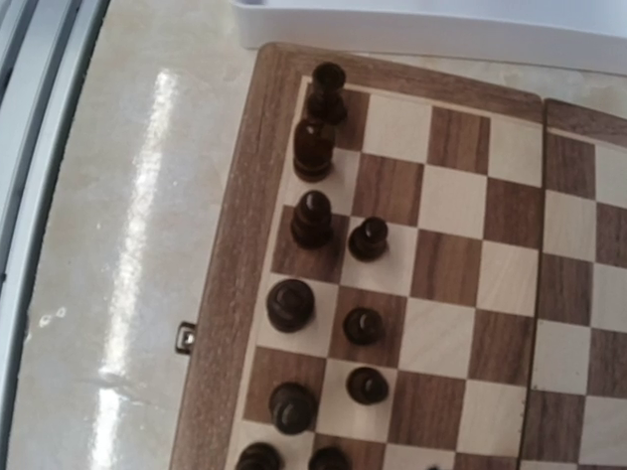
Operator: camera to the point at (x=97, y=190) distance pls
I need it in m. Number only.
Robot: 0.241
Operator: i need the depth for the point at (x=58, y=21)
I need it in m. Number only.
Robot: 0.262
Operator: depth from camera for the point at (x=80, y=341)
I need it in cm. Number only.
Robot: 22.3
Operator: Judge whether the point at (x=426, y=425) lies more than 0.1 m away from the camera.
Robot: yes
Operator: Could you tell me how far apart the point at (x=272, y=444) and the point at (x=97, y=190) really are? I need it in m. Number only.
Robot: 0.148
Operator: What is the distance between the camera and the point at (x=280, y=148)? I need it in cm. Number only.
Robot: 22.5
